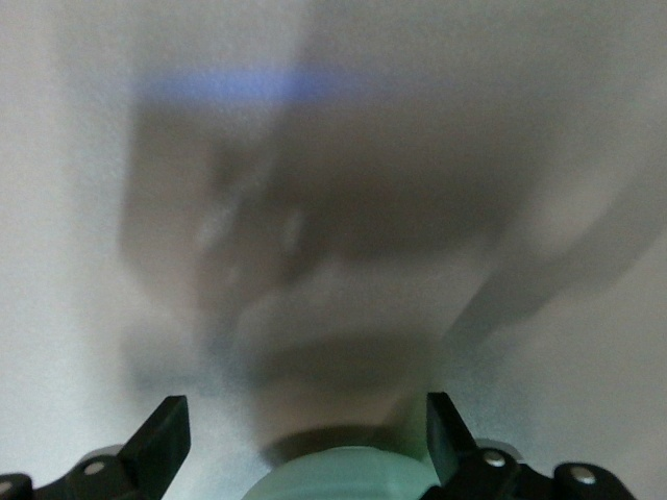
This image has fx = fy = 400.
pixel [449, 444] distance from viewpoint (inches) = 4.6
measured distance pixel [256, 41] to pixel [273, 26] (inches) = 0.2
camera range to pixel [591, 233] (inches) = 4.9
